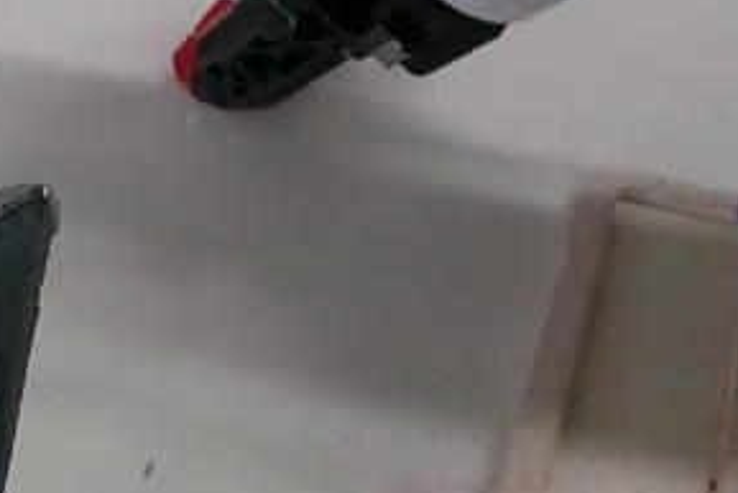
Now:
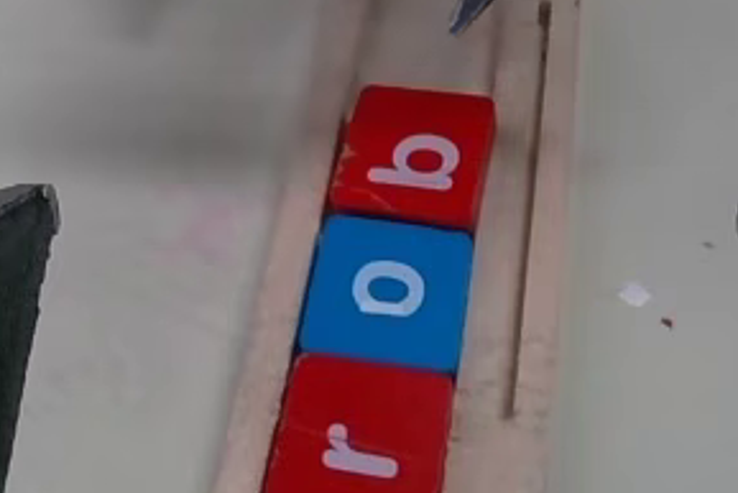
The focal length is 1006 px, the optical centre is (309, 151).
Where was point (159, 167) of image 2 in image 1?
[364, 433]
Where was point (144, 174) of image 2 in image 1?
[347, 439]
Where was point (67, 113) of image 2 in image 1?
[272, 354]
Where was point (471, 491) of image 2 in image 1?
out of view
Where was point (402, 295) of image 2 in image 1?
out of view
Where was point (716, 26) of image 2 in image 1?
out of view
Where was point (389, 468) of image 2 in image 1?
out of view
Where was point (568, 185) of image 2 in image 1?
out of view
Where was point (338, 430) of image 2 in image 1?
out of view
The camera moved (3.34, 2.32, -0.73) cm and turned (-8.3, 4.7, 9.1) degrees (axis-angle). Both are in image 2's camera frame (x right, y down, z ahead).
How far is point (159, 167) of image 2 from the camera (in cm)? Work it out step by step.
In image 1: (364, 433)
Lens distortion: small
Without the rotation = (364, 433) rotated by (8.3, -4.7, -9.1) degrees = (312, 276)
Parallax in x = 312 − 159 = 153 px
Pixels from centre = 312 − 309 = 3 px
Depth = (focal length × move right − pixels from centre × move ahead) / parallax = (1006 × 3.34 − 3 × (-0.73)) / 153 = (3360.04 − (-2.19)) / 153 = 3362.23 / 153 = 22.0 cm
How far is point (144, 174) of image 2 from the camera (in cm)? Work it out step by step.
In image 1: (347, 439)
Lens distortion: small
Without the rotation = (347, 439) rotated by (8.3, -4.7, -9.1) degrees = (297, 284)
Parallax in x = 297 − 144 = 153 px
Pixels from centre = 297 − 309 = -12 px
Depth = (focal length × move right − pixels from centre × move ahead) / parallax = (1006 × 3.34 − (-12) × (-0.73)) / 153 = (3360.04 − 8.76) / 153 = 3351.28 / 153 = 21.9 cm
